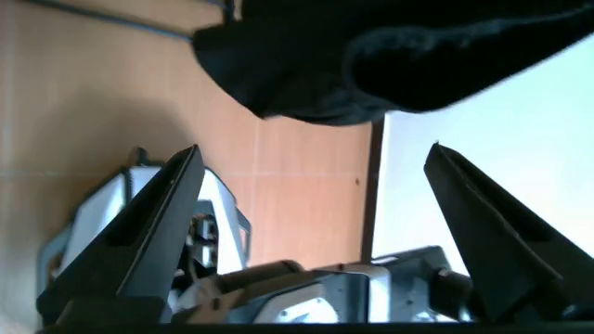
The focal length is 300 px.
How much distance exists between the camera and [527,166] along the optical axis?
129.0 centimetres

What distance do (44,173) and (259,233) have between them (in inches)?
32.91

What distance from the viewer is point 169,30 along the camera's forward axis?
1.131 meters

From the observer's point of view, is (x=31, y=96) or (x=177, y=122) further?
(x=177, y=122)

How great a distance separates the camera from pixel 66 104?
3.117 ft

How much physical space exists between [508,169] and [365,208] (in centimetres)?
80.0

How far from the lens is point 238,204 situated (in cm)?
134.9

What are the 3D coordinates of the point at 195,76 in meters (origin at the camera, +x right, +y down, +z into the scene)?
(-0.390, -0.354, 1.202)

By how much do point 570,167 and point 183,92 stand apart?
1537 mm

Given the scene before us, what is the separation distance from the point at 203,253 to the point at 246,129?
58.6 cm

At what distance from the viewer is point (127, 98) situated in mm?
1057

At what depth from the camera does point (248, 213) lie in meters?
1.384

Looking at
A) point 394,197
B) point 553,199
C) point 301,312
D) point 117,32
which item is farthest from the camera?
point 394,197

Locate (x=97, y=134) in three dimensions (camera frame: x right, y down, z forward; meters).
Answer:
(-0.652, -0.107, 1.008)

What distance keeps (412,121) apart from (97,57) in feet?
4.864

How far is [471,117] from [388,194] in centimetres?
60.9

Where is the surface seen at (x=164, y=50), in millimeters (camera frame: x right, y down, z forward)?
(-479, -428, 1126)

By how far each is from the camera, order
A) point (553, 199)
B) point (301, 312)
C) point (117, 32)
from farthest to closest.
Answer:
point (553, 199) → point (117, 32) → point (301, 312)

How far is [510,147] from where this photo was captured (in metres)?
1.338

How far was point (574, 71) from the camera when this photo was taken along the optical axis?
1.185 meters

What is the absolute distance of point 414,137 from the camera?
1690 mm

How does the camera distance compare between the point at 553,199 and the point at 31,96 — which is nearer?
the point at 31,96

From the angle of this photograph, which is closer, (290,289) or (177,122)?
(290,289)
